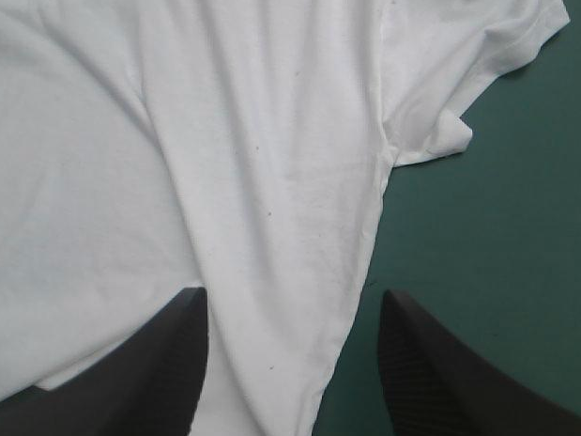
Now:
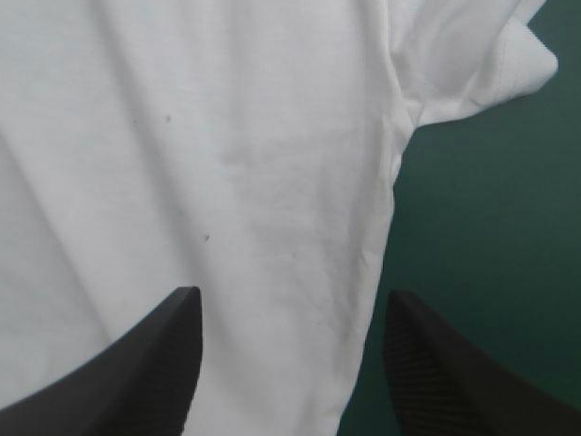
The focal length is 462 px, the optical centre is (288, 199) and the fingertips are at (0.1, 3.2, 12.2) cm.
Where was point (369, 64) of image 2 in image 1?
[370, 128]
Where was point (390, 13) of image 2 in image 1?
[383, 104]
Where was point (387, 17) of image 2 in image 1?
[381, 105]
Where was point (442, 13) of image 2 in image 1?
[409, 103]
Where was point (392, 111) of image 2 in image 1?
[382, 150]
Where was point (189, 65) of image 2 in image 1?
[272, 123]
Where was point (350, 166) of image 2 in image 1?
[357, 182]
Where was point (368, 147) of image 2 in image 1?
[368, 171]
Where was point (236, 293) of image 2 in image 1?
[282, 251]
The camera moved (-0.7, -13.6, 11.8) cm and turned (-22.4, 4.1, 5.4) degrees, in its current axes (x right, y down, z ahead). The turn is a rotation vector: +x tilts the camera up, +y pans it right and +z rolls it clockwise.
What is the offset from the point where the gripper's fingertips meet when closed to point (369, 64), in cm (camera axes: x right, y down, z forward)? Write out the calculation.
Match in image 1: (370, 128)
Lens distortion: small
Corrected for the turn = (370, 128) rotated by (22.4, -4.1, -5.4) degrees = (329, -85)
Disparity in y = -85 - 64 = -149 px
Pixels from centre = -85 - 199 = -284 px
Depth = (focal length * move down - pixels from centre * move ahead) / disparity = (462 * (-13.6) - (-284) * 11.8) / (-149) = (-6283.2 - (-3351.2)) / (-149) = -2932 / (-149) = 19.7 cm
Right of the camera = (x - centre x) * depth / focal length = (369 - 288) * 19.7 / 462 = 3.5 cm
Down from the camera = (y - centre y) * depth / focal length = (64 - 199) * 19.7 / 462 = -5.8 cm
Offset = (right, down, depth) - fingertips = (3.5, -5.8, 19.7) - (0.1, 3.2, 12.2) = (3.4, -9.0, 7.5) cm
Would closing now pinch that exact spot? no
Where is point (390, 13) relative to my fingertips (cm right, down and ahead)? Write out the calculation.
Match in image 1: (383, 104)
Lens distortion: small
Corrected for the turn = (383, 104) rotated by (22.4, -4.1, -5.4) degrees = (342, -119)
Disparity in y = -119 - 13 = -132 px
Pixels from centre = -119 - 199 = -318 px
Depth = (focal length * move down - pixels from centre * move ahead) / disparity = (462 * (-13.6) - (-318) * 11.8) / (-132) = (-6283.2 - (-3752.4)) / (-132) = -2530.8 / (-132) = 19.2 cm
Right of the camera = (x - centre x) * depth / focal length = (390 - 288) * 19.2 / 462 = 4.2 cm
Down from the camera = (y - centre y) * depth / focal length = (13 - 199) * 19.2 / 462 = -7.7 cm
Offset = (right, down, depth) - fingertips = (4.2, -7.7, 19.2) - (0.1, 3.2, 12.2) = (4.1, -10.9, 7.0) cm
Would closing now pinch that exact spot? no
